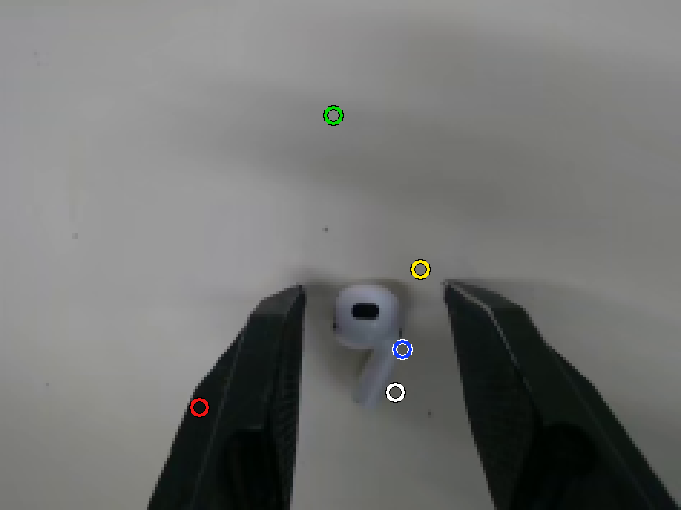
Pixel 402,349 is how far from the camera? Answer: 10.4 centimetres
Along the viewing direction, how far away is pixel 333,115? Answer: 10.3 centimetres
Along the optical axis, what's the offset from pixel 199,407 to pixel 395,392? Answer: 3.9 centimetres
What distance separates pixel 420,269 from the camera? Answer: 10.3 centimetres
